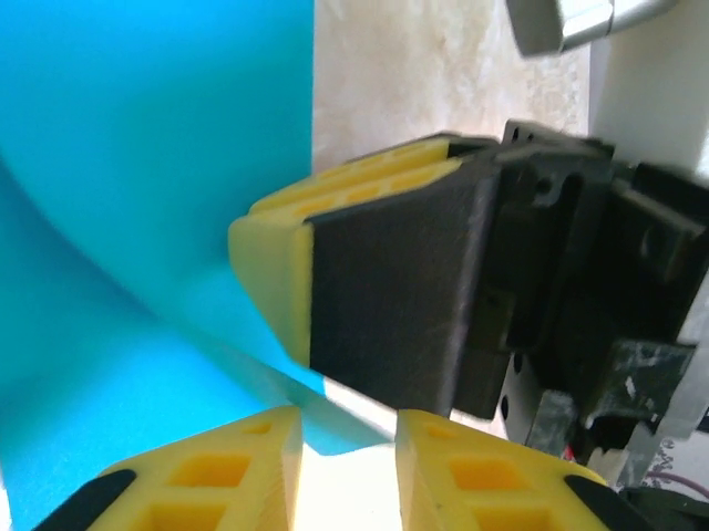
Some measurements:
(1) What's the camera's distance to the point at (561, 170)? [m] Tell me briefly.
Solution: Approximately 0.083 meters.
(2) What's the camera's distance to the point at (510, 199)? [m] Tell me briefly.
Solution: Approximately 0.085 meters.
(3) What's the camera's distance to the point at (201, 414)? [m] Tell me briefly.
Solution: Approximately 0.129 meters.
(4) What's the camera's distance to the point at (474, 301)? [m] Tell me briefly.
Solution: Approximately 0.090 meters.
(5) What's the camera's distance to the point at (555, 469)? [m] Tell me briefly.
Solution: Approximately 0.065 meters.
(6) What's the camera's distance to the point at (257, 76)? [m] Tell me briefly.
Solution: Approximately 0.134 meters.
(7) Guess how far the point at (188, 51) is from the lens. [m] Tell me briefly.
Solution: Around 0.116 meters.
